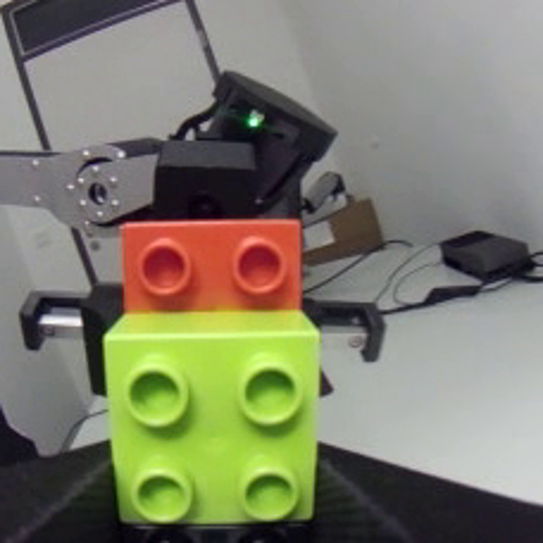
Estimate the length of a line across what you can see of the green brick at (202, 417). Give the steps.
True span ~ 3.3 cm
Opposite edges: (111, 419), (316, 415)
Span in pixels = sqrt((316 - 111)**2 + (419 - 415)**2) = 205 px
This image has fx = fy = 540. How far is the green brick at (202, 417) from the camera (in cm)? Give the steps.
Depth = focal length * true span / span in pixels = 540 * 3.3 / 205 = 8.7 cm
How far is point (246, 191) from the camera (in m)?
0.221
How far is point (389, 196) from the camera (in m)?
2.026
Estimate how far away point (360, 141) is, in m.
2.113
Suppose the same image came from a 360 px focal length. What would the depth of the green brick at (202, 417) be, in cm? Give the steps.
Depth = focal length * true span / span in pixels = 360 * 3.3 / 205 = 5.8 cm
